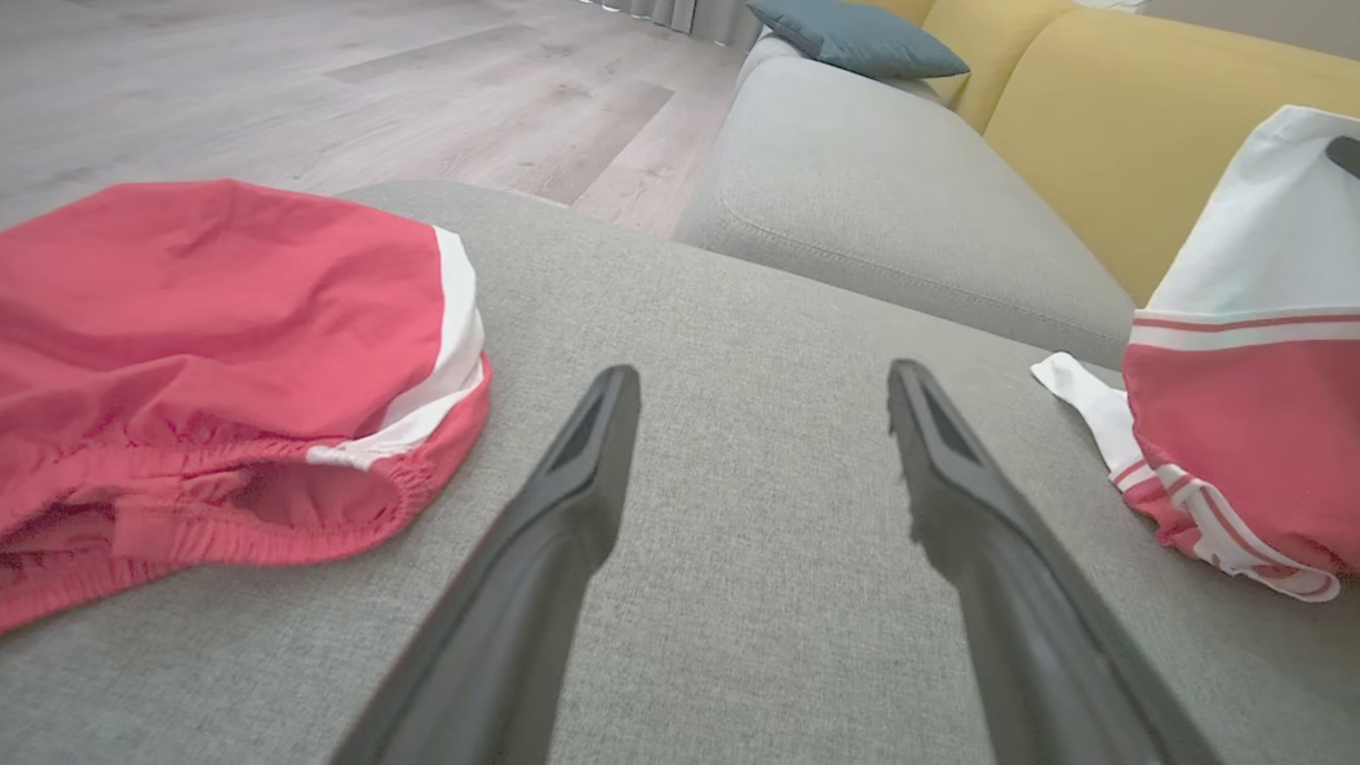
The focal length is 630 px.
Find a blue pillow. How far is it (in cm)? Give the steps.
Position in the image: (855, 34)
Opposite edges: (750, 1), (966, 73)
Apparent size = sqrt((966 - 750)^2 + (73 - 1)^2) = 228 px
Physical size: about 64.4 cm
Depth = focal length * physical size / apparent size = 630 * 64.4 / 228 = 177.9 cm
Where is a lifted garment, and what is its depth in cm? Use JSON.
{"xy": [1302, 416], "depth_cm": 27.1}
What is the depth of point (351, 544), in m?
0.195
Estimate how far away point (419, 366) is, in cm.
24.3
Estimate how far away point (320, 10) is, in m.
1.913
